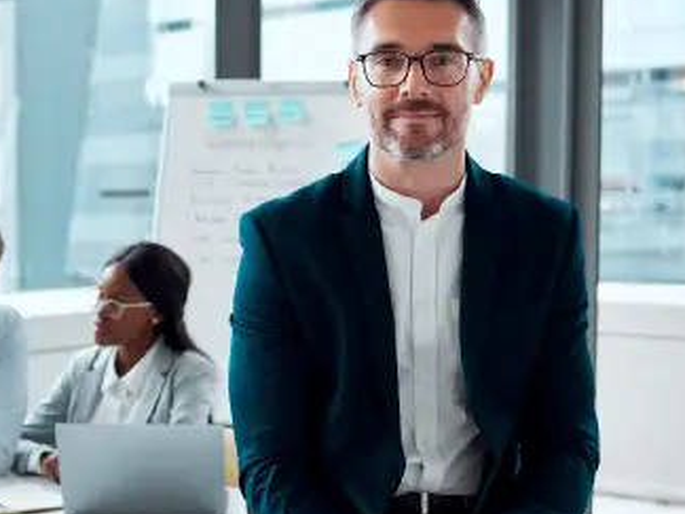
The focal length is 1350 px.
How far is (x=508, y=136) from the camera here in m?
5.30

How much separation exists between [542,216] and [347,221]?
10.4 inches

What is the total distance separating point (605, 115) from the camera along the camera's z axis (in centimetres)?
556

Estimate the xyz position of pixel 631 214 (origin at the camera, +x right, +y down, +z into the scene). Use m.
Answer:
(1.15, -0.17, 5.66)

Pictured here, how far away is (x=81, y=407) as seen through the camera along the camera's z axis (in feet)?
9.84

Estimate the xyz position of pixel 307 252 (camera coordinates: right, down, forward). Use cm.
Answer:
(-5, -1, 175)

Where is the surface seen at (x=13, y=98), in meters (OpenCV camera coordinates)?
(-1.15, -0.56, 4.64)

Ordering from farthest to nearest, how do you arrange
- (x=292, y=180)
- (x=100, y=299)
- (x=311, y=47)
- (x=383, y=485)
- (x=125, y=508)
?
(x=311, y=47), (x=292, y=180), (x=100, y=299), (x=125, y=508), (x=383, y=485)

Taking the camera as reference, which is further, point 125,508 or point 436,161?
point 125,508

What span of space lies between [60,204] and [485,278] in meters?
3.30

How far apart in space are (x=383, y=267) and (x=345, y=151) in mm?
2452

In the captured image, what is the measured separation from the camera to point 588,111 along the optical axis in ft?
17.4

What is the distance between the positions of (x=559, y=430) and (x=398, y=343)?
0.83 feet

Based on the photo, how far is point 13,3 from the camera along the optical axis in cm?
459

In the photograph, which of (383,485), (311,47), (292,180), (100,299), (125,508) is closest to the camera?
(383,485)

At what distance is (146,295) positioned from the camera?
292 cm

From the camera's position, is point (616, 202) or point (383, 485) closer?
point (383, 485)

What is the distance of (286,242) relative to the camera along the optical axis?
1.76 metres

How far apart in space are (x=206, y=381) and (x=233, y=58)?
7.35 ft

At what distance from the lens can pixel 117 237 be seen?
4974mm

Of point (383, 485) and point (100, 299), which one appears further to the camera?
point (100, 299)

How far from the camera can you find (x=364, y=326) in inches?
68.8

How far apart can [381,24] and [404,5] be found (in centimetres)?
4
